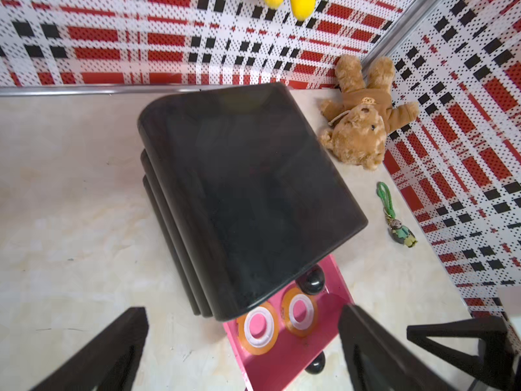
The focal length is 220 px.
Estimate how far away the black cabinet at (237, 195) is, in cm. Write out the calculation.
Actual span ≈ 19.1 cm
Opposite edges: (176, 94), (290, 282)
Span in pixels = √((290 − 176)² + (282 − 94)²) = 220 px
Distance = focal length × actual span ÷ span in pixels = 220 × 19.1 ÷ 220 = 19.1 cm
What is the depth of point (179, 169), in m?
0.195
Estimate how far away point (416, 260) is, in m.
0.510
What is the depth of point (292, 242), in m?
0.194
